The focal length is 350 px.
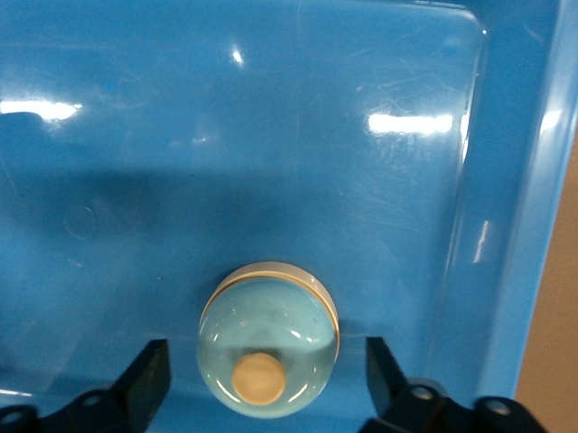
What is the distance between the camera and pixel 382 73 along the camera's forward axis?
14.8 centimetres

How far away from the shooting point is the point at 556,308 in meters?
0.161

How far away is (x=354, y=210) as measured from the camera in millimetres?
158

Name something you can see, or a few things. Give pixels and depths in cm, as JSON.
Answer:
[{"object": "tray floor", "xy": [270, 135], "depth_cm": 15.5}, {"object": "pale blue bell", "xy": [268, 339], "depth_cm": 13.1}]

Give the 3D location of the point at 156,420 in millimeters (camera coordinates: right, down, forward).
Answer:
(-68, 105, 179)

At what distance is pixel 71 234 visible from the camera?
6.67 inches

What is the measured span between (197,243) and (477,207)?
123 mm

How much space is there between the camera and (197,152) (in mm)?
159

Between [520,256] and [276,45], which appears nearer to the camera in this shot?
[520,256]

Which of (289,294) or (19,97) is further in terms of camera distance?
(19,97)

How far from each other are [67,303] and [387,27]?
19.7 cm

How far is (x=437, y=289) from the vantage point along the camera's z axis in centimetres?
15.9

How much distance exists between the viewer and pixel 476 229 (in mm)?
144

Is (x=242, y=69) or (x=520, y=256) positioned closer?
(x=520, y=256)

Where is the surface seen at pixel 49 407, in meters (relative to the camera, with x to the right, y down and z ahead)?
(-0.128, 0.102, 0.186)

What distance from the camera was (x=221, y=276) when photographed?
0.549 ft

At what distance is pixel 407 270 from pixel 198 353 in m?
0.097

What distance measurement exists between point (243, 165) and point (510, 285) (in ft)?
0.386
